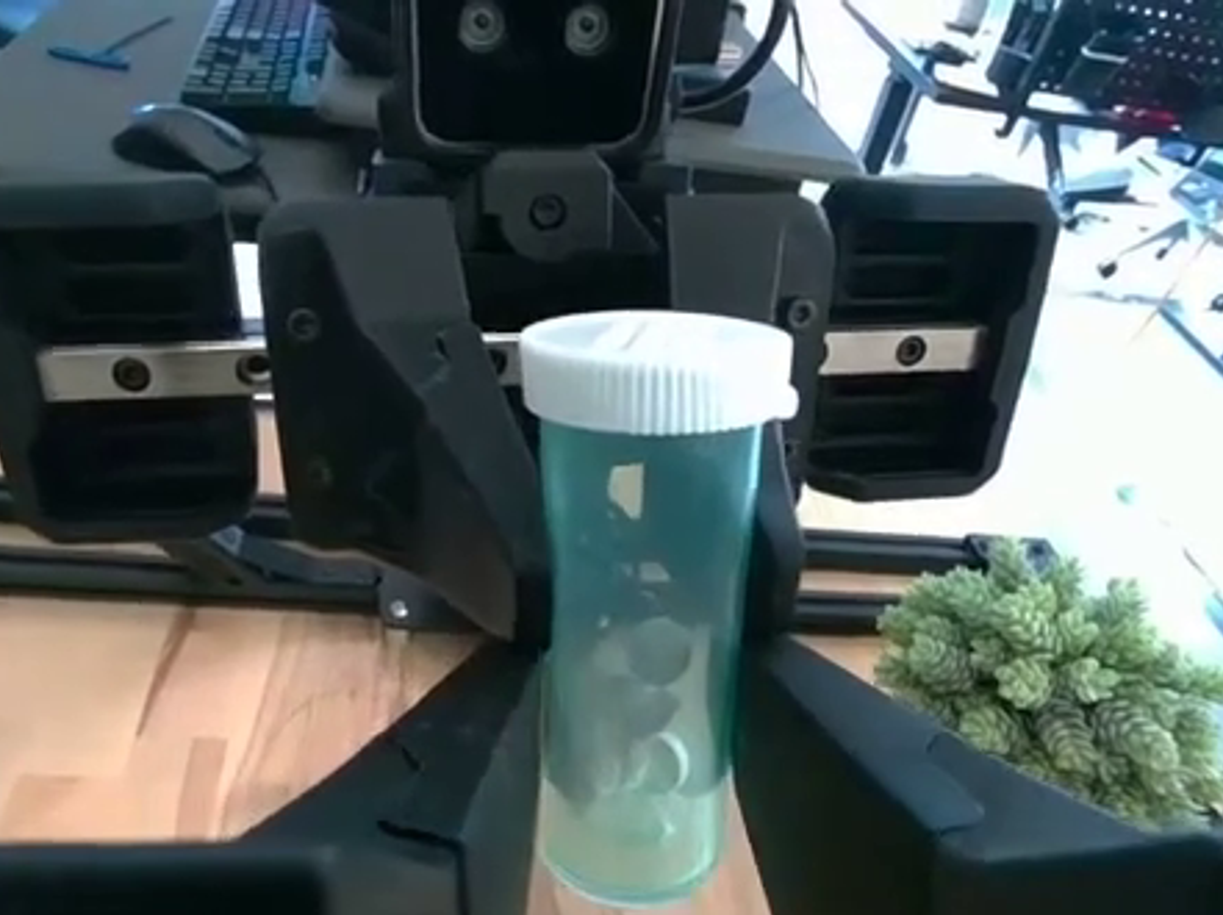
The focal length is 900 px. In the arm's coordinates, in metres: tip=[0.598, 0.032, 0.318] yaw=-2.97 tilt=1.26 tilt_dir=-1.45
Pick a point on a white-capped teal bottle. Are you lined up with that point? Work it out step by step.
White-capped teal bottle: pixel (655, 386)
Going straight down, the gripper lands at: (643, 652)
Gap right in the picture ~ -0.007 m
Gap up in the picture ~ 0.002 m
Picture right, in the arm's axes = (cos(yaw), sin(yaw)) = (cos(-2.97), sin(-2.97)) = (-0.985, -0.171)
Picture up, in the arm's axes = (-sin(yaw), cos(yaw)) = (0.171, -0.985)
Move = gap right * picture right + gap up * picture up = -0.007 * (-0.985, -0.171) + 0.002 * (0.171, -0.985) = (0.007, -0.001) m
Target = tip + move = (0.598, 0.032) + (0.007, -0.001) = (0.605, 0.031) m
Length of the move = sqrt(0.007**2 + (-0.001)**2) = 0.007 m
Lined up (within 0.02 m)? 0.007 < 0.02, so yes
